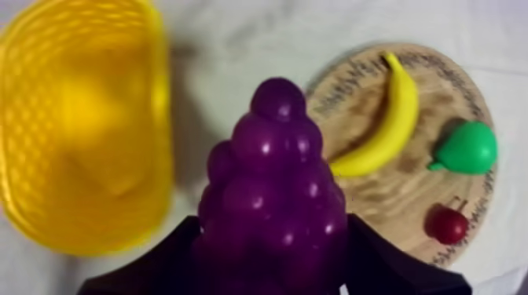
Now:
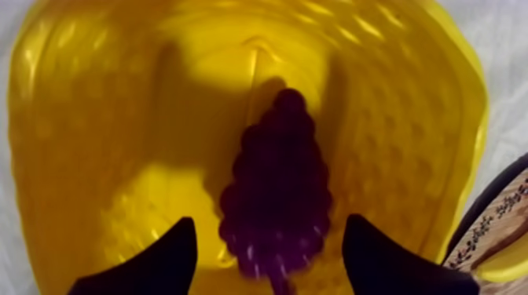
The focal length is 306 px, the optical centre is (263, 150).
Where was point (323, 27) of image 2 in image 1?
[129, 36]
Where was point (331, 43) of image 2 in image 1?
[141, 44]
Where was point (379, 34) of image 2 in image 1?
[135, 26]
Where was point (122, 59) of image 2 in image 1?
[42, 76]
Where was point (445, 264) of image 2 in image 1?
hidden
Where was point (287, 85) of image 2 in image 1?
[126, 74]
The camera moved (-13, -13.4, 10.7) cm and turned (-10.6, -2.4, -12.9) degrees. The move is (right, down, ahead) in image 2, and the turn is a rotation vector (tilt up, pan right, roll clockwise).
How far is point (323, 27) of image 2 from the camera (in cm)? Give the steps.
In image 1: (129, 36)
Lens distortion: too large to triangulate
Estimated depth ≈ 15.8 cm
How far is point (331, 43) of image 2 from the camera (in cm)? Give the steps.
In image 1: (141, 44)
Lens distortion: too large to triangulate
Estimated depth ≈ 17.4 cm
